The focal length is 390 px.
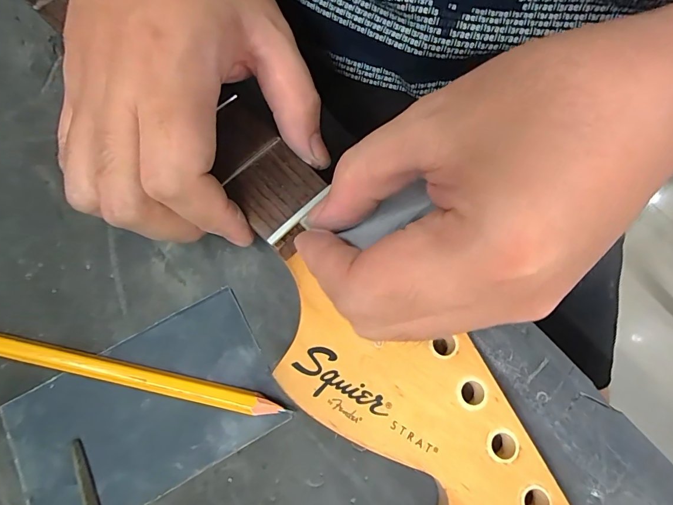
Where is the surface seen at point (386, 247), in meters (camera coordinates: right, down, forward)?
(0.015, -0.002, 0.118)

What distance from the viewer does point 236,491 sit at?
0.175 m

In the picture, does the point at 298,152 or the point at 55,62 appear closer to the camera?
the point at 298,152

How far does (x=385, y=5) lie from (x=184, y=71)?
0.133 meters

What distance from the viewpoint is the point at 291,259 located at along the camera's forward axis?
182 mm

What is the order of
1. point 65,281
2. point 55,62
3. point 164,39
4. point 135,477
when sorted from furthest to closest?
point 55,62, point 65,281, point 135,477, point 164,39

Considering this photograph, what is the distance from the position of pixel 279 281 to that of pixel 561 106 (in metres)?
0.143

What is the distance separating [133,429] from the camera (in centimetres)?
18.0

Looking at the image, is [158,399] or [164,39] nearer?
[164,39]

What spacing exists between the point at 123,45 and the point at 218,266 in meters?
0.103

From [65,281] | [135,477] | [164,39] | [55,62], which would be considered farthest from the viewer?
[55,62]

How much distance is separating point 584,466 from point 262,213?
0.188m

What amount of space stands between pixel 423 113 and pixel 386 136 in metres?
0.016

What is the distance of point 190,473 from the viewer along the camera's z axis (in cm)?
17.5

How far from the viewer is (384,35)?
230 mm

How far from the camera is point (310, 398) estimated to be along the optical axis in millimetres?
171

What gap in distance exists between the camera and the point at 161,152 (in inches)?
5.69

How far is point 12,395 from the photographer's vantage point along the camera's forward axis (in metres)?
0.186

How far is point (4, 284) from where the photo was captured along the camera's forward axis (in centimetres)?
20.2

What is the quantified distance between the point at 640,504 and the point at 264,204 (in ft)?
0.714

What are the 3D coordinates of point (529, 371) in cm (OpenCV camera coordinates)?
(9.5, 5.8, 18.9)

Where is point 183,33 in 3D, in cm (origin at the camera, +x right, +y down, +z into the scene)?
(-5.8, -8.4, 15.1)

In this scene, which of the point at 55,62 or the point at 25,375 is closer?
the point at 25,375
